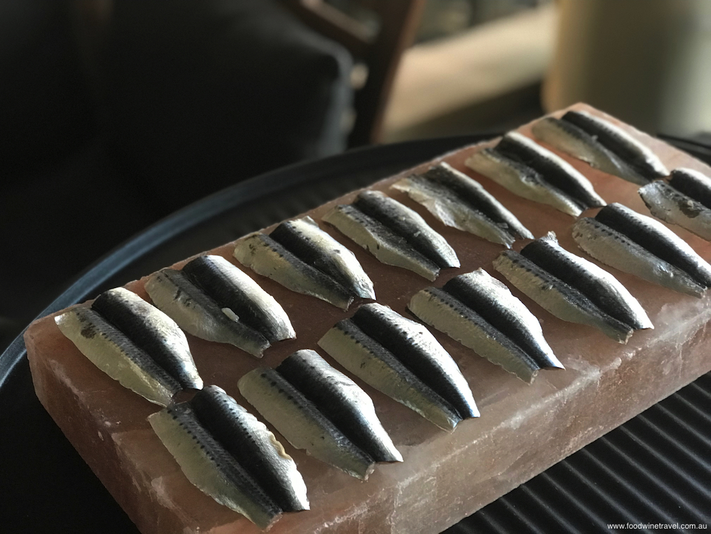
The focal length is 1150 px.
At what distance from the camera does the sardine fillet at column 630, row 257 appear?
approx. 634 mm
